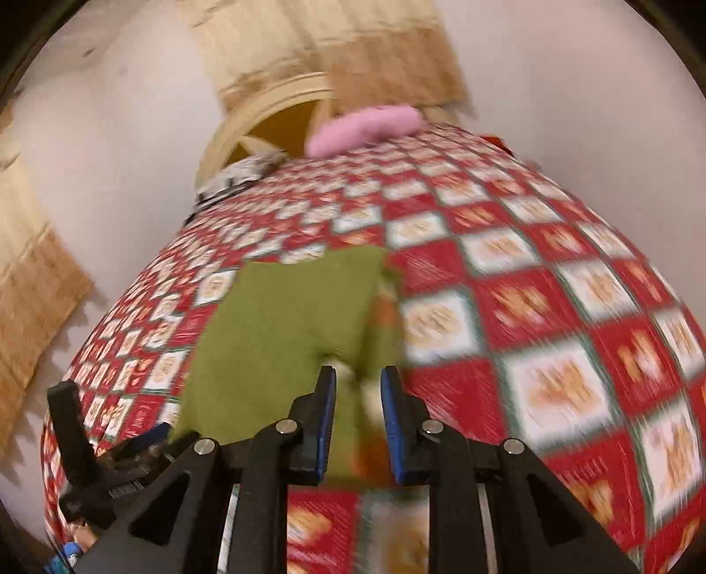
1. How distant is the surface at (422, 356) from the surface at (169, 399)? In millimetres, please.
246 mm
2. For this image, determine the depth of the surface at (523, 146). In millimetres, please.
1217 mm
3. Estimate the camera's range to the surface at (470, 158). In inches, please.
19.8 in
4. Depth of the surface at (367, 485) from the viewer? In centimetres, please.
11.8 cm
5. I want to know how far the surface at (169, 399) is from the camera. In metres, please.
0.212 m
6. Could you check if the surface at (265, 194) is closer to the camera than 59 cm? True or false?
false
